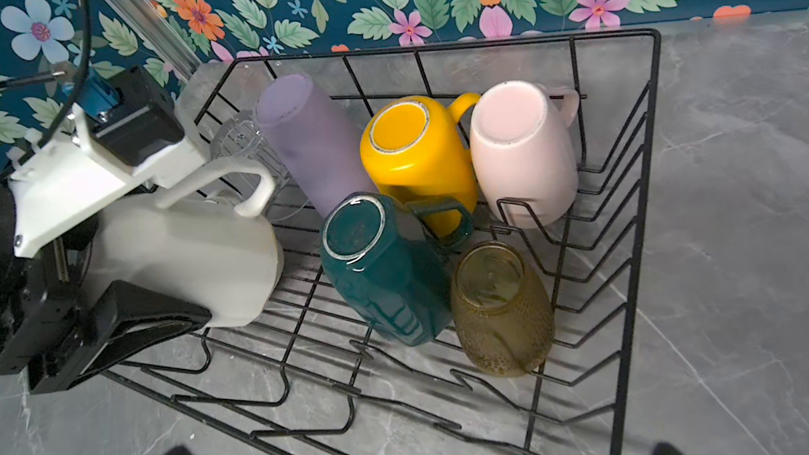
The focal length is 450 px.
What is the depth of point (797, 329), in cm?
30.5
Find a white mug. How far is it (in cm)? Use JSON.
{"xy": [198, 253], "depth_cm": 27.9}
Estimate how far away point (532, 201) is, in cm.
34.0
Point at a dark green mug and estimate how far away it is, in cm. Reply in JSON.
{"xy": [378, 275], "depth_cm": 29.2}
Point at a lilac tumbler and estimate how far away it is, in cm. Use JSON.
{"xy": [301, 136], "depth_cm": 37.5}
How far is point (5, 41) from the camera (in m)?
0.630
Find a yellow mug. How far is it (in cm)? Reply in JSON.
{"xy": [413, 156], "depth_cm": 33.6}
